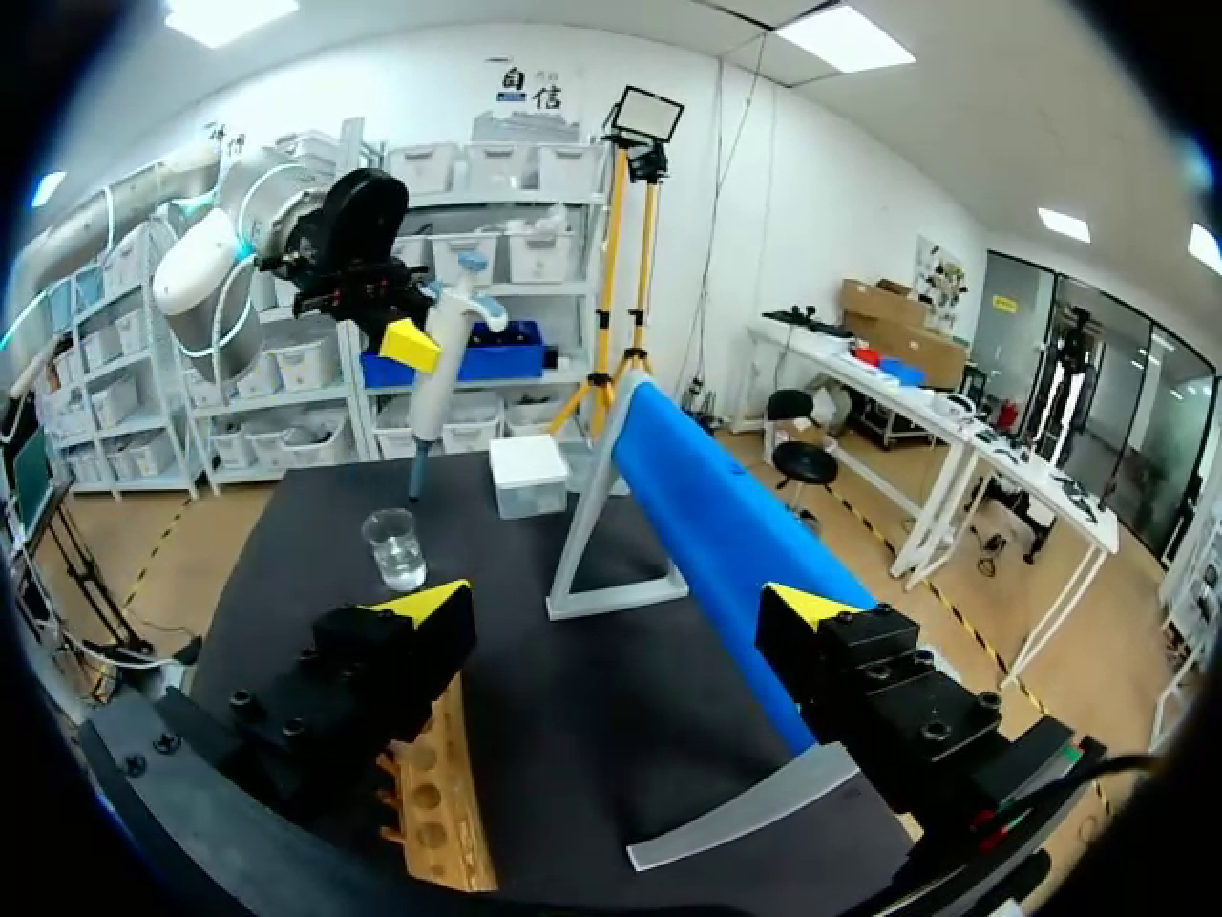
- need width of the tip box
Reply in plain English.
- Around 0.108 meters, I'd say.
- How far does the camera sit from the tip box? Reply in plain English.
- It's about 0.560 meters away.
